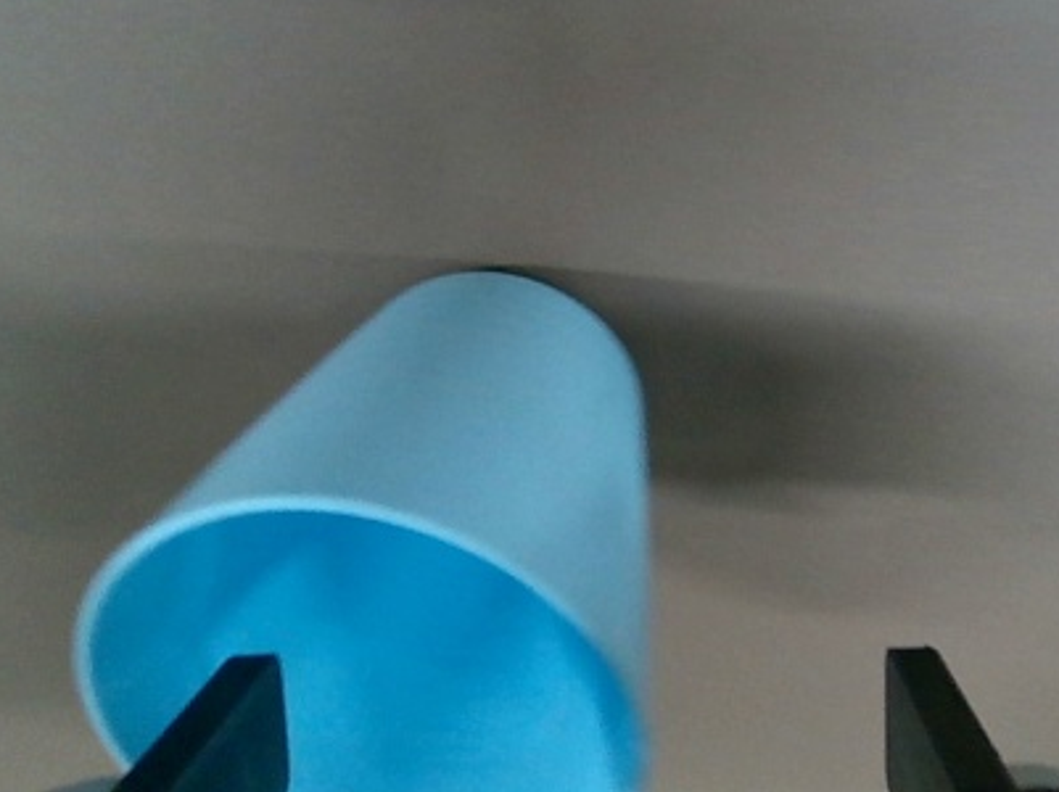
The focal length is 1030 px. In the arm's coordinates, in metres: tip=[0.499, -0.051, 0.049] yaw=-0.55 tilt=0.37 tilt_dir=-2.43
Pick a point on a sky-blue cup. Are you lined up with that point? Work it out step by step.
Sky-blue cup: pixel (481, 708)
Spot straight below the gripper: (589, 663)
Gap right in the picture ~ -0.020 m
Gap up in the picture ~ -0.016 m
Picture right, in the arm's axes = (cos(yaw), sin(yaw)) = (cos(-0.55), sin(-0.55)) = (0.853, -0.523)
Picture up, in the arm's axes = (-sin(yaw), cos(yaw)) = (0.523, 0.853)
Move = gap right * picture right + gap up * picture up = -0.020 * (0.853, -0.523) + (-0.016) * (0.523, 0.853) = (-0.025, -0.003) m
Goal = tip + move = (0.499, -0.051) + (-0.025, -0.003) = (0.474, -0.054) m
Length of the move = sqrt((-0.025)**2 + (-0.003)**2) = 0.025 m
Lined up (within 0.02 m)? 0.025 >= 0.02, so no
